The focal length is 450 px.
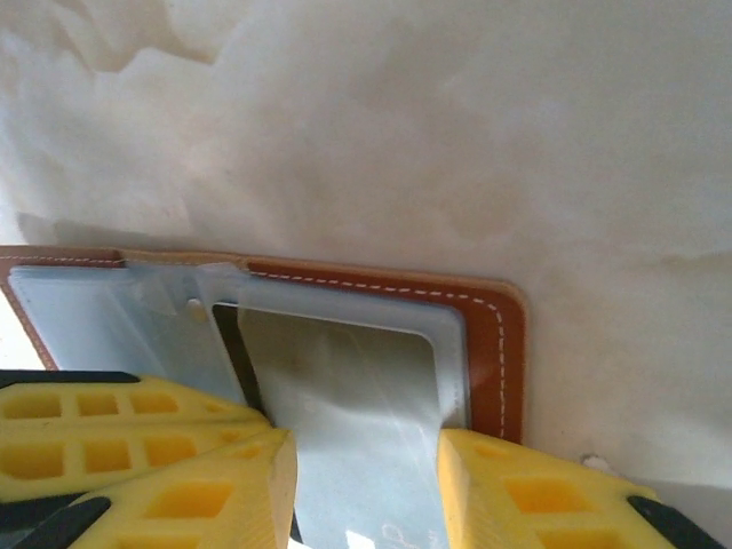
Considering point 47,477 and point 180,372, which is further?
point 180,372

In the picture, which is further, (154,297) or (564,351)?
(154,297)

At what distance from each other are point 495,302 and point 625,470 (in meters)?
0.041

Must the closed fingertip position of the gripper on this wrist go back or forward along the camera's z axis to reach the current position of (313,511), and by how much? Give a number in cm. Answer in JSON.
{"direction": "forward", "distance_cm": 3.5}

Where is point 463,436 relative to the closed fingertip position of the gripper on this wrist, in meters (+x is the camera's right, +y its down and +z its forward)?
(0.017, -0.006, -0.010)

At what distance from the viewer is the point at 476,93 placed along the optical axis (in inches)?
2.48

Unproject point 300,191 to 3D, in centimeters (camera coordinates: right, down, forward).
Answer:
(-1.2, -1.7, 8.5)

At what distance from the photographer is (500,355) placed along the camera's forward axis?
78 mm

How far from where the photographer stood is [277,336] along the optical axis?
0.324ft

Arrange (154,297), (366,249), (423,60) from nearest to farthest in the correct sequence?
1. (423,60)
2. (366,249)
3. (154,297)

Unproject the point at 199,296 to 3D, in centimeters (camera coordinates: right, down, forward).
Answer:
(-3.9, 0.4, 10.5)

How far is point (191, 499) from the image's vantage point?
71 millimetres

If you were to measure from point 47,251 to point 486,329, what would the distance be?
0.411 feet

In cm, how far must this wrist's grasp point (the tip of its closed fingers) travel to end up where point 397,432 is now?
0.7

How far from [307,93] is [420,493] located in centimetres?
8.8

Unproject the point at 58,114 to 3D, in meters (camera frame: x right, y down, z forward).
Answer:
(-0.074, -0.040, 0.107)

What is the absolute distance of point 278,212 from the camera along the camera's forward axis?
0.090 metres

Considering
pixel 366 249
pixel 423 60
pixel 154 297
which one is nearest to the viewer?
pixel 423 60

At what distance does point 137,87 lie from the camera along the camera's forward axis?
3.61 inches

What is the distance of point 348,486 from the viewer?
115mm

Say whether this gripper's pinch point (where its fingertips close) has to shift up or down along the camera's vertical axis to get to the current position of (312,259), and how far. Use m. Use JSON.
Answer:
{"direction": "up", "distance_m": 0.039}

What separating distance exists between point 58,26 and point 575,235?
0.110 metres

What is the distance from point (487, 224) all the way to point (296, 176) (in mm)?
36

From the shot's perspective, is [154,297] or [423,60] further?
[154,297]

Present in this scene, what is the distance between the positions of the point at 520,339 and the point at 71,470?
0.274 ft

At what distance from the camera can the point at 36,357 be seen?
0.193 metres

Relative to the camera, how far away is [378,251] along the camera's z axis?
8.4cm
